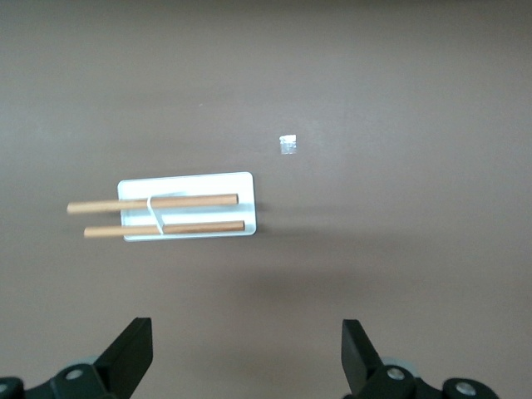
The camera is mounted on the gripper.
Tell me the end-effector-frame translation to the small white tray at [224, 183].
6.4 centimetres to the left, 6.2 centimetres up, 38.7 centimetres forward.
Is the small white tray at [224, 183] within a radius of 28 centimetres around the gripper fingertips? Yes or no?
No.
